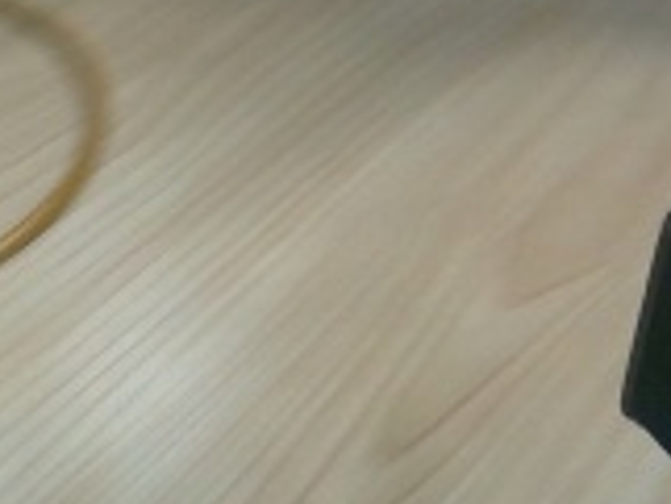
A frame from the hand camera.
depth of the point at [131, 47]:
30 cm.
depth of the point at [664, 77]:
33 cm.
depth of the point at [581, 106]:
31 cm.
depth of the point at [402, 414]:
21 cm.
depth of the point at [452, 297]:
24 cm.
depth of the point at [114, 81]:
29 cm.
